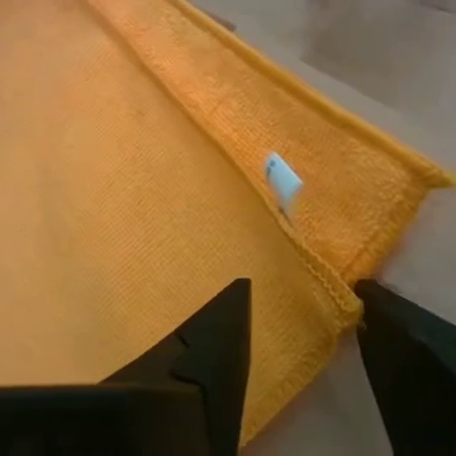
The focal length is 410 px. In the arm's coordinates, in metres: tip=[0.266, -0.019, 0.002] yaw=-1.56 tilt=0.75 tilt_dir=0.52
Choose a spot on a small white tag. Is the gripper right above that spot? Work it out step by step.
Small white tag: at (281, 181)
Going straight down, the gripper lands at: (320, 298)
Error right in the picture ≈ -0.012 m
Error up in the picture ≈ 0.036 m
Picture right, in the arm's axes = (cos(yaw), sin(yaw)) = (cos(-1.56), sin(-1.56)) = (0.011, -1.000)
Picture up, in the arm's axes = (-sin(yaw), cos(yaw)) = (1.000, 0.011)
Move = error right · picture right + error up · picture up = -0.012 · (0.011, -1.000) + 0.036 · (1.000, 0.011) = (0.036, 0.012) m
Target = tip + move = (0.266, -0.019) + (0.036, 0.012) = (0.302, -0.007) m
Distance to move = √(0.036² + 0.012²) = 0.038 m
Lined up (within 0.02 m)? 0.038 ≥ 0.02, so no
